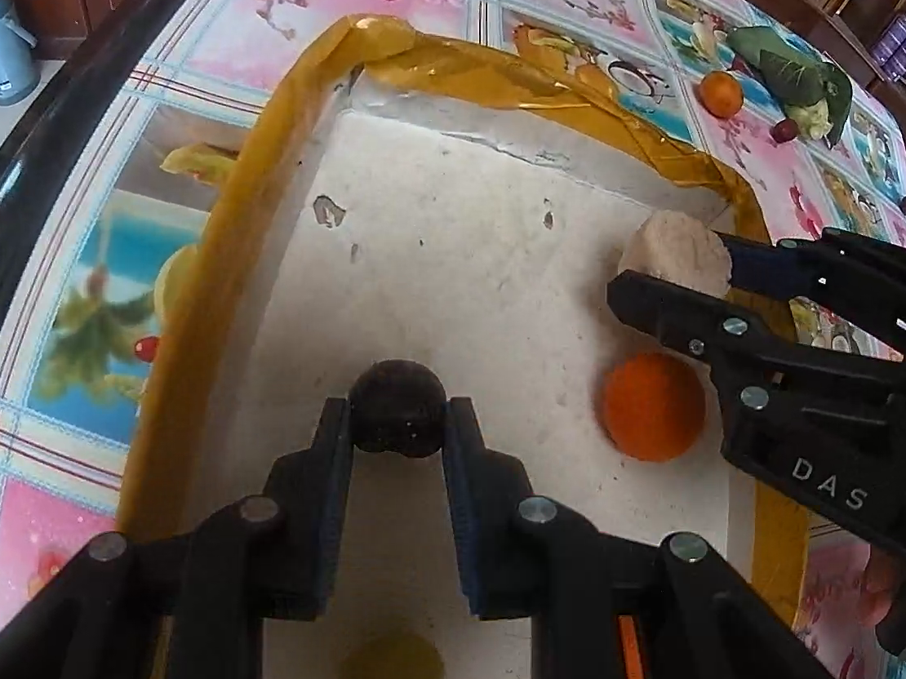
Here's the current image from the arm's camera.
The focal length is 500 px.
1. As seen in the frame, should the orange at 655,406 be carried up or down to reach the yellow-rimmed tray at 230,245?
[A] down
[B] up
B
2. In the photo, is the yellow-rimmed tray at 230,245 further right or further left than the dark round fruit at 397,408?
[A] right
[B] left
B
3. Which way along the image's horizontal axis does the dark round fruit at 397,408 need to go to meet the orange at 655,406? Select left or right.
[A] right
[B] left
A
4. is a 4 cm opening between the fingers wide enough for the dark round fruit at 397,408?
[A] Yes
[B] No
A
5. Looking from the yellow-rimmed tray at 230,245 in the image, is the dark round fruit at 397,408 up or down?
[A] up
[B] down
B
